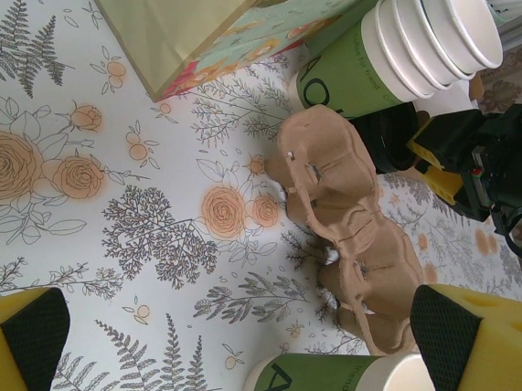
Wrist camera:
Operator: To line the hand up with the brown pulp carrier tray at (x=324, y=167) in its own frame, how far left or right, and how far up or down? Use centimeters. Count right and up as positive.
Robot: (8.3, -6.9)
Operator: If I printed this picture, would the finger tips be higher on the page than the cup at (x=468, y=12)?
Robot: no
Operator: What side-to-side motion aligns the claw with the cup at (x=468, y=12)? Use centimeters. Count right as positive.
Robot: 18.1
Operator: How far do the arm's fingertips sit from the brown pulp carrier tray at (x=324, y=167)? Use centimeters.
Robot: 25.6
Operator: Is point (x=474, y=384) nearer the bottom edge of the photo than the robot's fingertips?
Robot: yes
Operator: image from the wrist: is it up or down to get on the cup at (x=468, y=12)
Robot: up
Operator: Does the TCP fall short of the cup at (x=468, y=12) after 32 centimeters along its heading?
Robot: no
